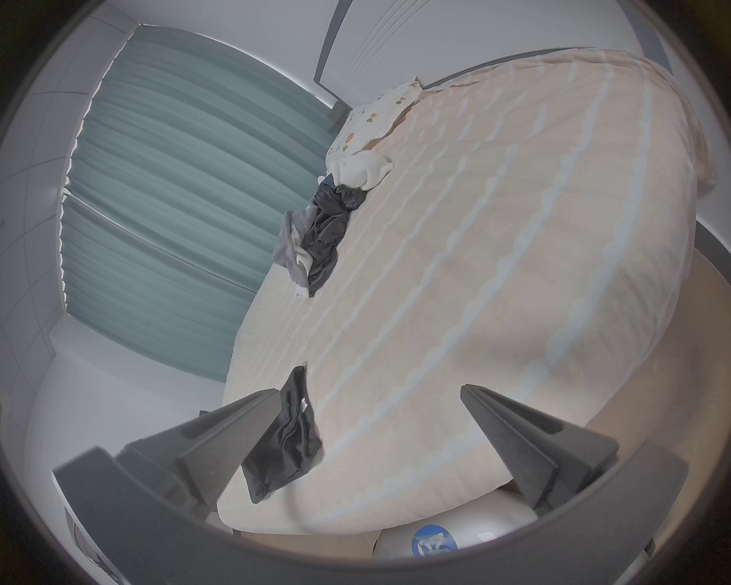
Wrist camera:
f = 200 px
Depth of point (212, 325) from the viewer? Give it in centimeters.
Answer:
180.2 centimeters, roughly.
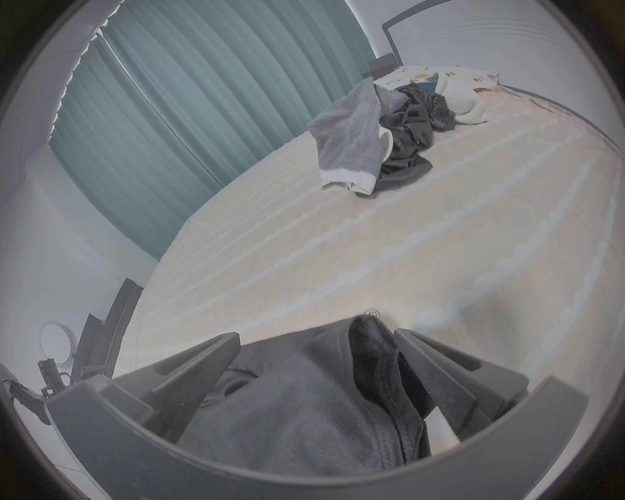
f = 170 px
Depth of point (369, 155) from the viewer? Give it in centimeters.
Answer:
21.7 centimeters, roughly.
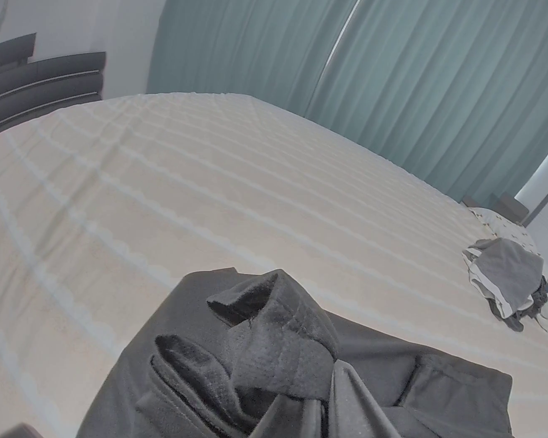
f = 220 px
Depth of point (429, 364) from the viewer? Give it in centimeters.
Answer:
16.0 centimeters, roughly.
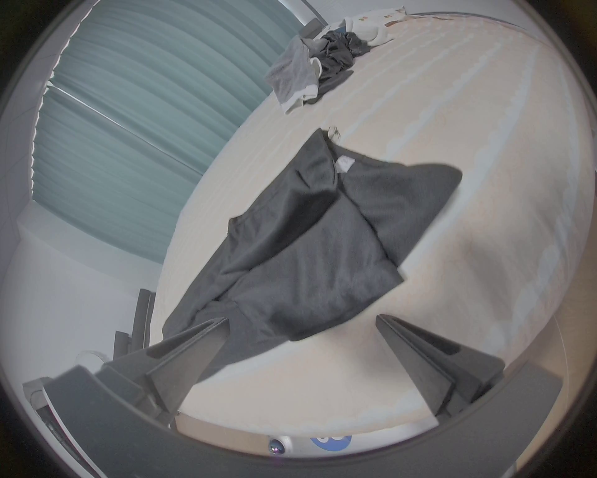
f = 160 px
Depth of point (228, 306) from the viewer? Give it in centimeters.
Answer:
18.4 centimeters, roughly.
